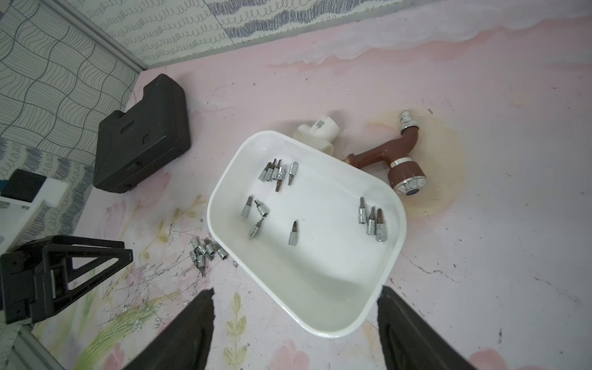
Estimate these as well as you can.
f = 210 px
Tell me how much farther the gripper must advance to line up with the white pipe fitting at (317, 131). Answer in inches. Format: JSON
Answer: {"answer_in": 9.5}
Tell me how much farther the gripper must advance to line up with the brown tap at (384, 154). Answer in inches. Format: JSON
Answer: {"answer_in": 7.8}
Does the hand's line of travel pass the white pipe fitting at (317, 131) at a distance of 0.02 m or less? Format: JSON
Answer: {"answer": false}
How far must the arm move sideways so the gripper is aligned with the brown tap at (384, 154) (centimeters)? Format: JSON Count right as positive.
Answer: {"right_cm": 11.7}
